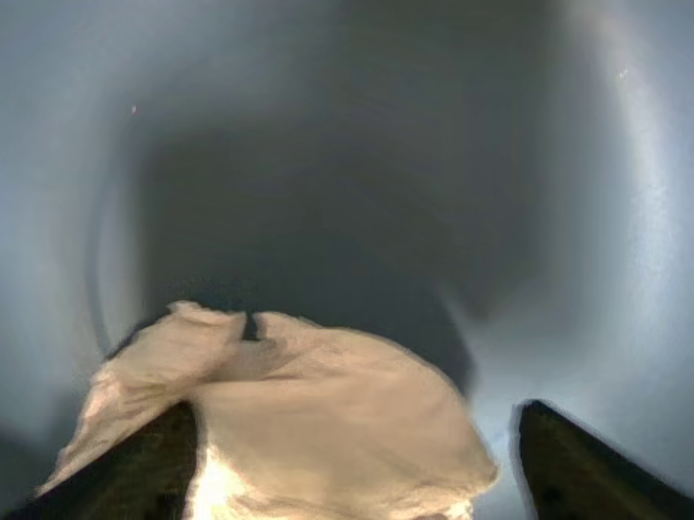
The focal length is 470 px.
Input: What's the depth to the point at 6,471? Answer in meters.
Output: 0.107
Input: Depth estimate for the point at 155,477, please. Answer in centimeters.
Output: 7.7
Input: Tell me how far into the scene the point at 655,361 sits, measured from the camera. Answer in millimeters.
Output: 129
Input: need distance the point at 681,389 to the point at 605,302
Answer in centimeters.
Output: 3.6
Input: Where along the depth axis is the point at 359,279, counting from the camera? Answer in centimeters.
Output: 11.4
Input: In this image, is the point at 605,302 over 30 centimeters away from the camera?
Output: nope
